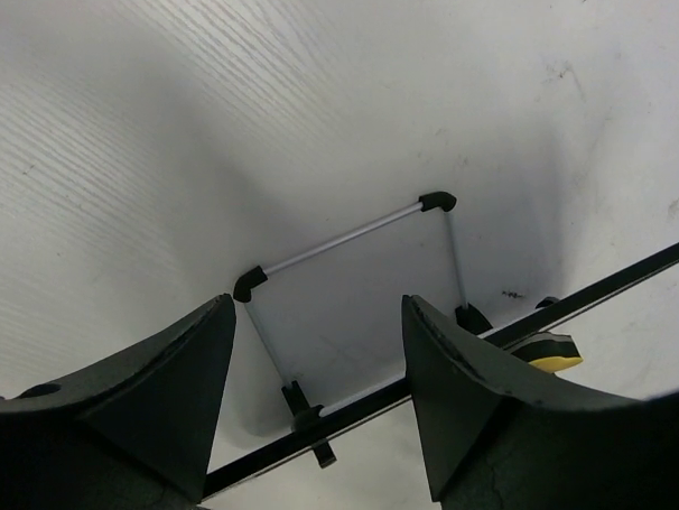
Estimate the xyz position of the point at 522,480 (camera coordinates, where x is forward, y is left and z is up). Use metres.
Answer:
(0.062, -0.026, -0.032)

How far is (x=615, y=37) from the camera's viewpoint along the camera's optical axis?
0.961 ft

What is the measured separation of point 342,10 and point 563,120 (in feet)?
0.577

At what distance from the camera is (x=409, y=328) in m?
0.141

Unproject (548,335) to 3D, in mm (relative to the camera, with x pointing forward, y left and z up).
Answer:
(265, -126, -48)

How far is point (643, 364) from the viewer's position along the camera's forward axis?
0.481 m

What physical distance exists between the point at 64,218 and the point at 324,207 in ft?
0.466

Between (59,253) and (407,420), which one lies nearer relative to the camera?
(59,253)

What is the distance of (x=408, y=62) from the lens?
0.829ft

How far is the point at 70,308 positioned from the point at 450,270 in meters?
0.251

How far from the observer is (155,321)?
0.265 m

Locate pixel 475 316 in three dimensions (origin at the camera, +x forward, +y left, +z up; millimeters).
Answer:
(345, -106, -48)

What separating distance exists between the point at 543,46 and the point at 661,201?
7.79 inches

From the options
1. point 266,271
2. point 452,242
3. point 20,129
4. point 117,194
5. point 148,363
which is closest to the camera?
point 148,363

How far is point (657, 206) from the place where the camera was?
0.379m

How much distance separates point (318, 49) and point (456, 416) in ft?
0.673

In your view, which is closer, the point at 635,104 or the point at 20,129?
the point at 20,129

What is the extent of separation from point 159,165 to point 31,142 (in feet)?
0.189

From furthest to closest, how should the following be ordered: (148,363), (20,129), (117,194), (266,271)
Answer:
1. (266,271)
2. (117,194)
3. (20,129)
4. (148,363)

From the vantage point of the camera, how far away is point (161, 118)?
0.725 feet

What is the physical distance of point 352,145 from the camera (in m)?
0.262

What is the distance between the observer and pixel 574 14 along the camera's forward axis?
0.902ft

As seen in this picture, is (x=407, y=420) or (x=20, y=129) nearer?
(x=20, y=129)
